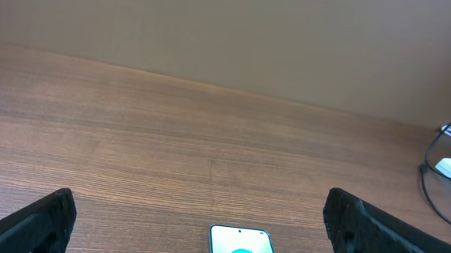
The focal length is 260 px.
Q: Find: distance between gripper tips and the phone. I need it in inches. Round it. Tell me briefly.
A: The fingertips are 8 inches from the phone.
